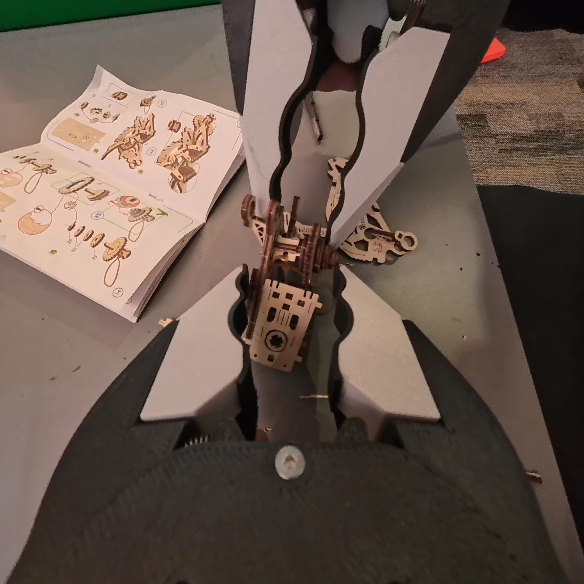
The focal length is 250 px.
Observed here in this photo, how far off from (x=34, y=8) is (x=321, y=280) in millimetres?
380

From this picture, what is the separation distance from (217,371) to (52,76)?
0.341m

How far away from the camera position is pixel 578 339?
0.166 metres

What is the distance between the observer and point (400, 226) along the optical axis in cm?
18.9

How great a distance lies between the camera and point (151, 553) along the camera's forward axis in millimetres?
39

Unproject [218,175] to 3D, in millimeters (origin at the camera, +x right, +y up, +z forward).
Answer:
(-55, 88, 186)

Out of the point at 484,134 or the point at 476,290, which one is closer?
the point at 476,290

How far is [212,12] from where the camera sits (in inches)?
10.07

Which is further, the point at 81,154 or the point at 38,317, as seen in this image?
the point at 81,154

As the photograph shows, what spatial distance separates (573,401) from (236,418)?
0.212 m

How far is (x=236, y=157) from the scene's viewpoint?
0.619 ft

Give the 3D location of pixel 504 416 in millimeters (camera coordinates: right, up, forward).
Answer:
(132, -77, 152)

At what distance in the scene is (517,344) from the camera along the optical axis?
0.538 ft

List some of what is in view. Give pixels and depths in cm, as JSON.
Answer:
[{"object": "table", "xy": [63, 347], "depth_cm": 16.2}, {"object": "open instruction booklet", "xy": [104, 196], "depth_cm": 18.2}]

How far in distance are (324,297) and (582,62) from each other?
2096 millimetres

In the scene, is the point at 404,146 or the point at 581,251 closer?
the point at 404,146

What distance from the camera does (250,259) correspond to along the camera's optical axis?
0.593 ft

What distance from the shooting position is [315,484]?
4.6 cm
